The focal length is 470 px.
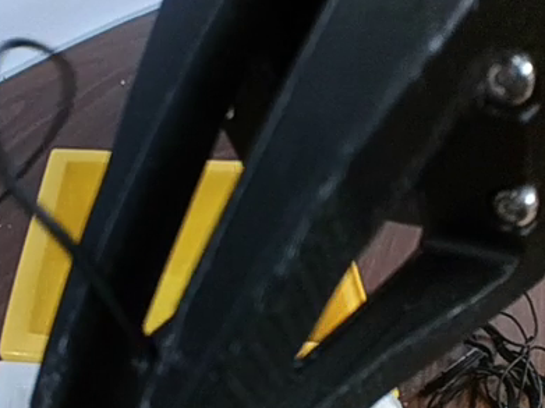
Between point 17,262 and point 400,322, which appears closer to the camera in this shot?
point 400,322

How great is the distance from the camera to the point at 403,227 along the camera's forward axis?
14.41 inches

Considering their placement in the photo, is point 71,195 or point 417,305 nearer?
point 417,305

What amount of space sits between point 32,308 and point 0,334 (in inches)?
3.69

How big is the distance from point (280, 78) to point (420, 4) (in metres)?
0.037

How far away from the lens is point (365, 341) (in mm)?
59

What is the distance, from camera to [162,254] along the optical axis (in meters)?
0.060

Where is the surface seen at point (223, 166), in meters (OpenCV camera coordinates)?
(-0.026, -0.020, 0.246)

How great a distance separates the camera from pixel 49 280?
18.0 cm

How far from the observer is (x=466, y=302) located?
2.47 inches

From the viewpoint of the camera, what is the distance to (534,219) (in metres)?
0.063

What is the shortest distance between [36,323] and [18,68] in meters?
0.358

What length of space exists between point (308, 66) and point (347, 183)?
0.013 meters

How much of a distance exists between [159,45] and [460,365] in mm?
278

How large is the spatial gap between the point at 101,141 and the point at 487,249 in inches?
13.41

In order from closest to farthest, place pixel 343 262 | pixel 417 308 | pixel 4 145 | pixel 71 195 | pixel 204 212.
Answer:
1. pixel 343 262
2. pixel 417 308
3. pixel 71 195
4. pixel 204 212
5. pixel 4 145

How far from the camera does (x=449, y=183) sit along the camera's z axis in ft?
0.212

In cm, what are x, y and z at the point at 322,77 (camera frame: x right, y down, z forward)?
(0.5, -1.2, 4.3)

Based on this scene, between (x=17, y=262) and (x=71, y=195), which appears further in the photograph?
(x=17, y=262)

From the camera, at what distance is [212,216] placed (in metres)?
0.255

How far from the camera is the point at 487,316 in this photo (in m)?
0.067

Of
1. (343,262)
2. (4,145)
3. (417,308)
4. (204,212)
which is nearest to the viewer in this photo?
(343,262)

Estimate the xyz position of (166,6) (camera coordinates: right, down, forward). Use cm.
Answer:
(-1.7, -3.2, 6.9)
